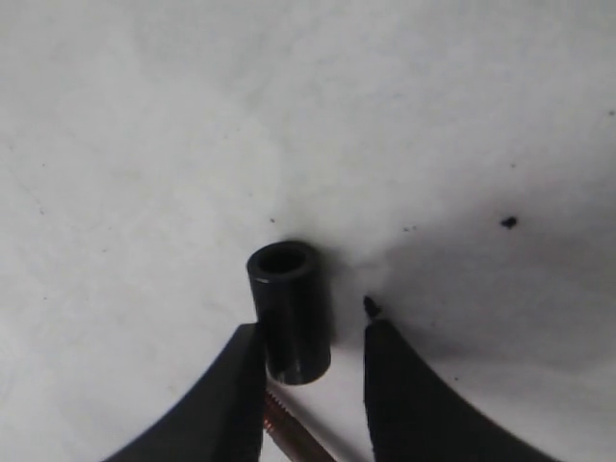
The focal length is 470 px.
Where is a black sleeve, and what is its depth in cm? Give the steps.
Pixel: (289, 303)
Opposite edges: (280, 241), (309, 382)
Size in pixels = √((309 − 280)² + (382 − 241)²) = 144 px
Real size ≈ 3.6 cm
Depth = focal length × real size ÷ size in pixels = 470 × 3.6 ÷ 144 = 11.8 cm
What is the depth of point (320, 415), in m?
0.148
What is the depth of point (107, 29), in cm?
12.7
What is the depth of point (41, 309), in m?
0.214
